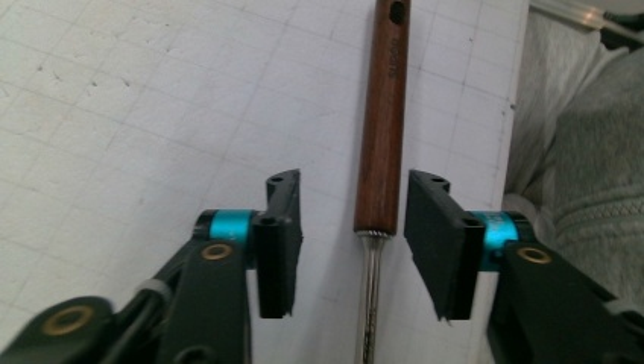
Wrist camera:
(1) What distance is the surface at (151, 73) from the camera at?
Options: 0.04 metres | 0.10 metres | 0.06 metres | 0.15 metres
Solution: 0.15 metres
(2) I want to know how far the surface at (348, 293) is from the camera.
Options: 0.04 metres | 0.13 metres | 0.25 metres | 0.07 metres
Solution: 0.13 metres
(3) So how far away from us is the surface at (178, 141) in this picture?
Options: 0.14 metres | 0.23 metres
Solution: 0.14 metres
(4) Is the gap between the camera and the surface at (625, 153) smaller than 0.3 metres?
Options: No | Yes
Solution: Yes
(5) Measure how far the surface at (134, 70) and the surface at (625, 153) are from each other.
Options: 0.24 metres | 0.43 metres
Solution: 0.24 metres
